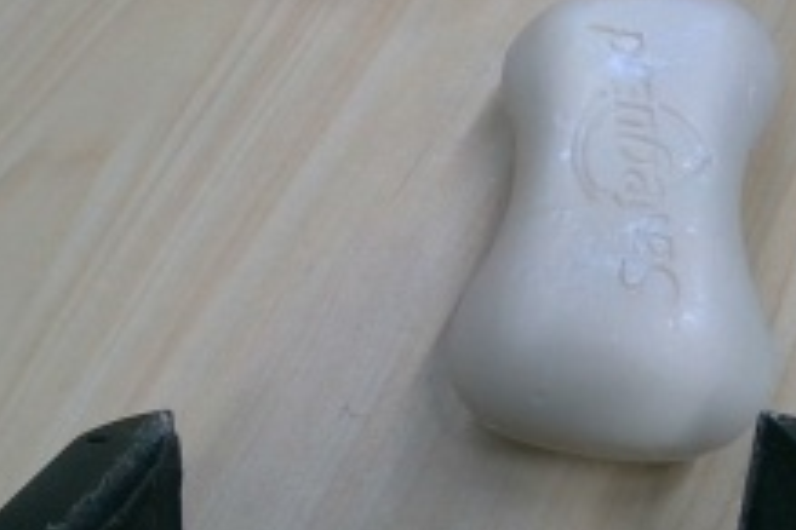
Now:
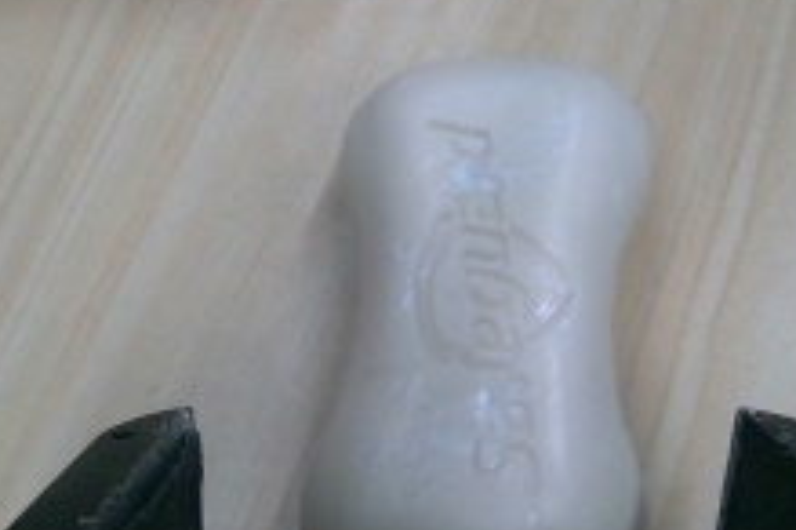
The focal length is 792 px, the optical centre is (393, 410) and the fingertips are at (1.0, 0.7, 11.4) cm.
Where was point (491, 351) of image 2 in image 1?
[638, 195]
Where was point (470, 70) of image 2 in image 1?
out of view
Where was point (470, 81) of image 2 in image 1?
out of view
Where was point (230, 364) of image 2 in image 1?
[382, 252]
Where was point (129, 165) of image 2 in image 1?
[305, 93]
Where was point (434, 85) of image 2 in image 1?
[595, 1]
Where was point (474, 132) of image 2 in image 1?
[629, 34]
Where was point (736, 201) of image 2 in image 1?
out of view
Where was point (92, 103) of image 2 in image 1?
[278, 46]
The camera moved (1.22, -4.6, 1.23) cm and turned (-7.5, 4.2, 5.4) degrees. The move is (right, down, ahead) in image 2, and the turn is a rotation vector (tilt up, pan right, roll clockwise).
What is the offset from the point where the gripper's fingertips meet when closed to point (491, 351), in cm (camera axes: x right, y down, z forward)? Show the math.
Same point in image 1: (638, 195)
Lens distortion: small
Without the rotation = (638, 195) rotated by (7.5, -4.2, -5.4) degrees = (559, 64)
Parallax in y = 64 - 351 = -287 px
Pixels from centre = 64 - 410 = -346 px
Depth = (focal length * move down - pixels from centre * move ahead) / parallax = (792 * (-4.6) - (-346) * 1.23) / (-287) = (-3643.2 - (-425.58)) / (-287) = -3217.62 / (-287) = 11.2 cm
Right of the camera = (x - centre x) * depth / focal length = (491 - 393) * 11.2 / 792 = 1.4 cm
Down from the camera = (y - centre y) * depth / focal length = (351 - 410) * 11.2 / 792 = -0.8 cm
From the fingertips = (right, down, depth) - fingertips = (1.4, -0.8, 11.2) - (1.0, 0.7, 11.4) = (0.4, -1.5, -0.2) cm
Is that point where the fingertips would close? maybe
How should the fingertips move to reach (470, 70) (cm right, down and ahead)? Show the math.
Same point in image 1: out of view, so can't triangulate
Depth by eye: about 12.4 cm
Right of the camera = (x - centre x) * depth / focal length = (470 - 393) * 12.4 / 792 = 1.2 cm
Down from the camera = (y - centre y) * depth / focal length = (70 - 410) * 12.4 / 792 = -5.3 cm
From the fingertips = (right, down, depth) - fingertips = (1.2, -5.3, 12.4) - (1.0, 0.7, 11.4) = (0.2, -6.0, 1.0) cm
Is that point where the fingertips would close? no
